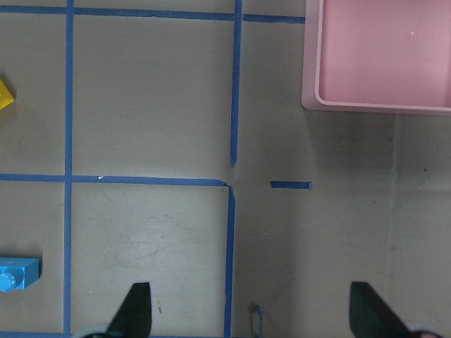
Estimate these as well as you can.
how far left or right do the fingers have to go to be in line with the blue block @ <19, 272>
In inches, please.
Left by 11.7 in
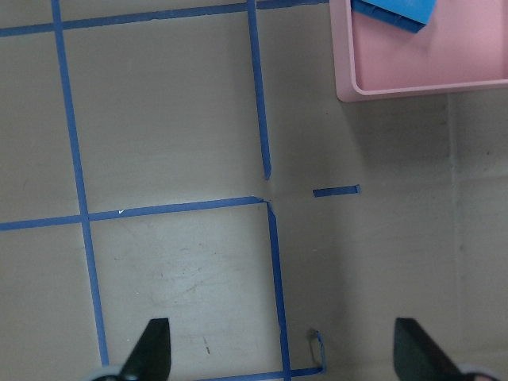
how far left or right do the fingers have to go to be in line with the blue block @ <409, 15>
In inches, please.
Right by 6.6 in
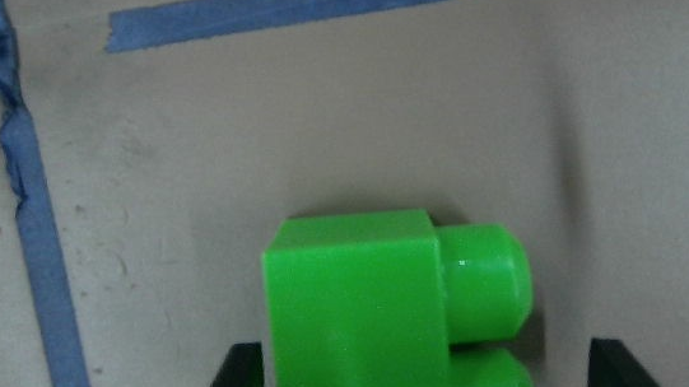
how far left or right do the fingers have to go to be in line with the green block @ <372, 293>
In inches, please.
Left by 0.5 in
